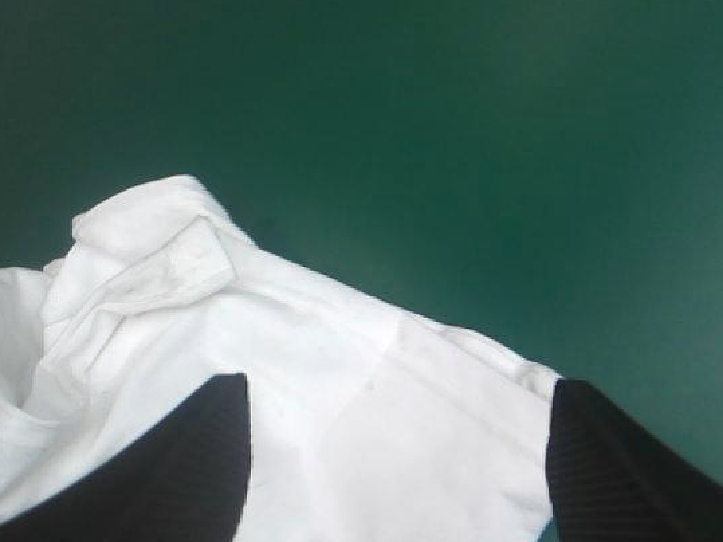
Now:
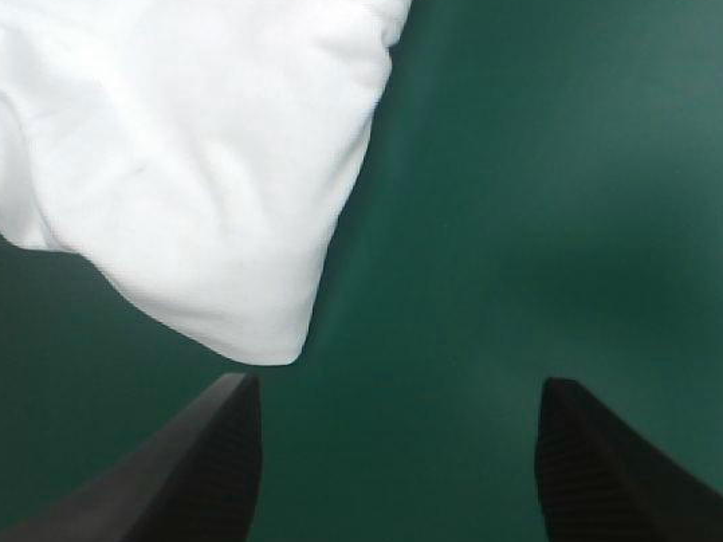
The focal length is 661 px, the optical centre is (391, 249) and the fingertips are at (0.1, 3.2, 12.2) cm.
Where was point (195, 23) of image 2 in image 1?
[395, 432]
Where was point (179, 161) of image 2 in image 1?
out of view
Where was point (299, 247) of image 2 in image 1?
out of view
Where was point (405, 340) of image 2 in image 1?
out of view
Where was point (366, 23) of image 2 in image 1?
[542, 485]
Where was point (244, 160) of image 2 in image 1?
out of view
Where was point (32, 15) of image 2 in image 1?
[263, 382]
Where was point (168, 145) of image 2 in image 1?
[346, 534]
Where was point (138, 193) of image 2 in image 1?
out of view
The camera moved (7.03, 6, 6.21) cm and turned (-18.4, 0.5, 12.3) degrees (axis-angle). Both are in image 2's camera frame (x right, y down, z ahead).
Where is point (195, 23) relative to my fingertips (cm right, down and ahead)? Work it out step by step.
In image 1: (395, 432)
Lens distortion: small
Without the rotation = (395, 432) rotated by (18.4, -0.5, -12.3) degrees = (404, 213)
Disparity in x = 404 − 195 = 209 px
Pixels from centre = 404 − 391 = 13 px
Depth = (focal length × move right − pixels from centre × move ahead) ÷ disparity = (661 × 7.03 − 13 × 6.21) ÷ 209 = (4646.83 − 80.73) ÷ 209 = 4566.1 ÷ 209 = 21.8 cm
Right of the camera = (x − centre x) × depth ÷ focal length = (195 − 391) × 21.8 ÷ 661 = -6.5 cm
Down from the camera = (y − centre y) × depth ÷ focal length = (23 − 249) × 21.8 ÷ 661 = -7.5 cm
From the fingertips = (right, down, depth) − fingertips = (-6.5, -7.5, 21.8) − (0.1, 3.2, 12.2) = (-6.6, -10.7, 9.6) cm
Between the fingers? no
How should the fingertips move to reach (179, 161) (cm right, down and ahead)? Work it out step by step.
In image 1: out of view, so can't triangulate
Depth ≈ 22.2 cm
Right of the camera = (x − centre x) × depth ÷ focal length = (179 − 391) × 22.2 ÷ 661 = -7.1 cm
Down from the camera = (y − centre y) × depth ÷ focal length = (161 − 249) × 22.2 ÷ 661 = -3.0 cm
From the fingertips = (right, down, depth) − fingertips = (-7.1, -3.0, 22.2) − (0.1, 3.2, 12.2) = (-7.2, -6.2, 10.0) cm
Between the fingers? no
